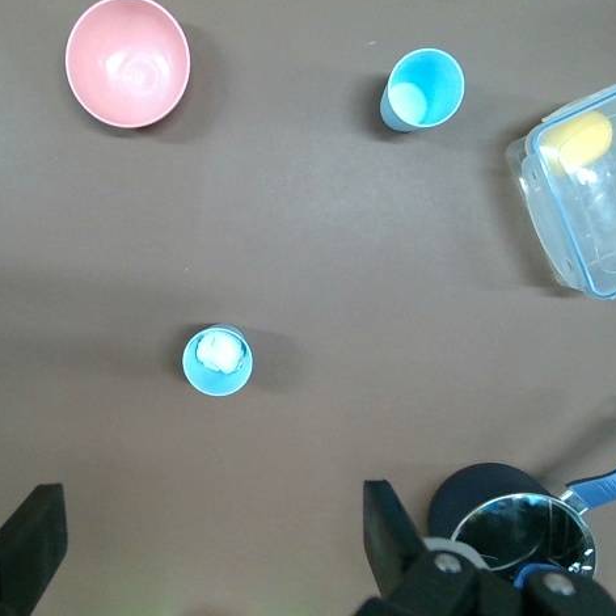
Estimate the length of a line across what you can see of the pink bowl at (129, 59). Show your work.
Physical span ≈ 13.6 cm
Opposite edges: (66, 61), (189, 61)
Span in pixels = 189 - 66 = 123 px
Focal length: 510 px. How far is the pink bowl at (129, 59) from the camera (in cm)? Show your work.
Distance from the camera = focal length · physical span / span in pixels = 510 · 13.6 / 123 = 56.4 cm
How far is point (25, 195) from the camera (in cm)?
61.6
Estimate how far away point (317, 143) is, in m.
0.594
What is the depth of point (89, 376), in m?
0.647
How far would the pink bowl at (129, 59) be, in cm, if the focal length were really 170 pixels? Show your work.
Distance from the camera = focal length · physical span / span in pixels = 170 · 13.6 / 123 = 18.8 cm
